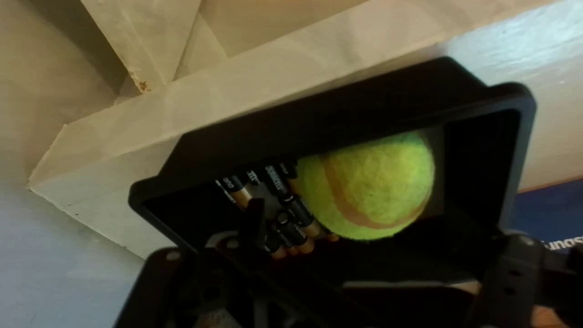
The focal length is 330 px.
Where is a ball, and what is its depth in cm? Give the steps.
Pixel: (365, 182)
Edges: (308, 206), (434, 175)
Apparent size = sqrt((434 - 308)^2 + (206 - 175)^2) = 130 px
Actual size ≈ 5.7 cm
Distance from the camera = focal length * actual size / apparent size = 330 * 5.7 / 130 = 14.5 cm
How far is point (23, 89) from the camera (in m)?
0.218
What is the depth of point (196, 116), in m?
0.173
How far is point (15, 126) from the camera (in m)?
0.210
